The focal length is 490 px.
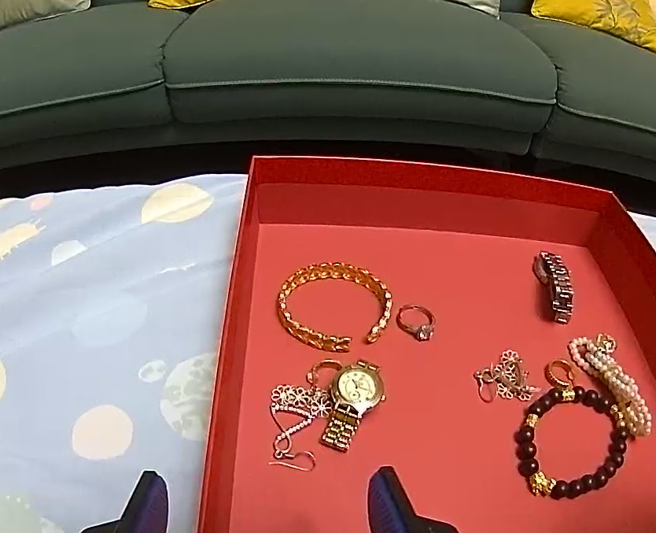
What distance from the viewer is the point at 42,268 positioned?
0.886 ft

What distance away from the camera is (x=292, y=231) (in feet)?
1.00

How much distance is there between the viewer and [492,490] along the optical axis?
18.4 centimetres

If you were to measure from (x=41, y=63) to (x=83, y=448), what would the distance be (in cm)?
83.9

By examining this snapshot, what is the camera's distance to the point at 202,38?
77.5 centimetres

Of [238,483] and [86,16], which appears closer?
[238,483]

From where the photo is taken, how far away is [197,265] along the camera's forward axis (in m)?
0.28

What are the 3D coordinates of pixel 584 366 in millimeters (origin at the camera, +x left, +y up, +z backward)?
(-141, -48, -237)

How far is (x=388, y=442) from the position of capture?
0.20m

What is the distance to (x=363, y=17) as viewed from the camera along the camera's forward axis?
835mm

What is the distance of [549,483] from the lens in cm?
18.1

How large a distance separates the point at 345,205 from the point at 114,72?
656 mm

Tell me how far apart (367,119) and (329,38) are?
160 mm

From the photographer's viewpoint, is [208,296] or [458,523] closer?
[458,523]

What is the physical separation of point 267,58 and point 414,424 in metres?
0.71

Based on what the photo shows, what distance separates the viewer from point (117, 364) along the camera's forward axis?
0.22 meters

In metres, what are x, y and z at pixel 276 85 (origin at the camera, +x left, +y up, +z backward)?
(0.078, 0.308, -0.782)

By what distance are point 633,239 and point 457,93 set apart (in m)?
0.62

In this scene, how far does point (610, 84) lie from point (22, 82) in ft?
3.64

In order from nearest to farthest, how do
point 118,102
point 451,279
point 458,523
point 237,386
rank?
point 458,523 < point 237,386 < point 451,279 < point 118,102

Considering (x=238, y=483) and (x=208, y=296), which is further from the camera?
(x=208, y=296)

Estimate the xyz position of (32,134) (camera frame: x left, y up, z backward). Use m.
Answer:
(0.536, 0.275, -0.774)

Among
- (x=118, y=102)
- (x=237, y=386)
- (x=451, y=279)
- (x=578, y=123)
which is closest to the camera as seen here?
(x=237, y=386)
